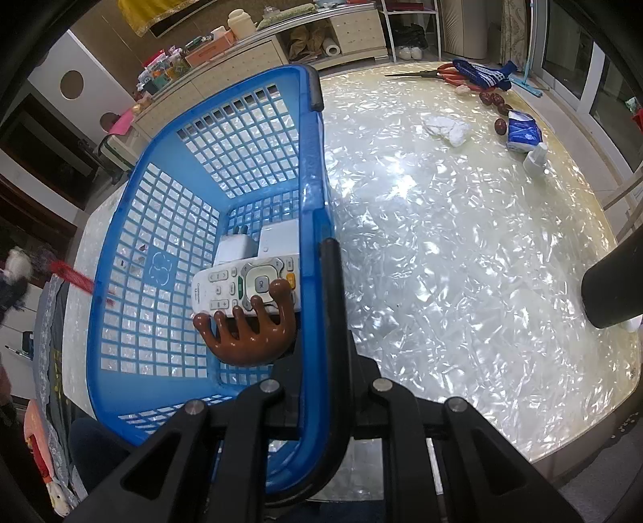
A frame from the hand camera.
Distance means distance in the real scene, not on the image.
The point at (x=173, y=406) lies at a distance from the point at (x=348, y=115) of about 40.1 centimeters.
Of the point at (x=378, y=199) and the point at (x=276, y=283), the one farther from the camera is the point at (x=378, y=199).
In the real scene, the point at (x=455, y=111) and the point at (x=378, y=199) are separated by 19.8 centimeters, point to point.
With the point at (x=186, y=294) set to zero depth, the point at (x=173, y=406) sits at -5.7 centimeters.
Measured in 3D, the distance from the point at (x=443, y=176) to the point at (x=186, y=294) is 29.1 centimeters.
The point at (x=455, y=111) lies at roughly 25.3 centimeters from the camera.
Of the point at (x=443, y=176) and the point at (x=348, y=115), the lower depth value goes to the point at (x=443, y=176).
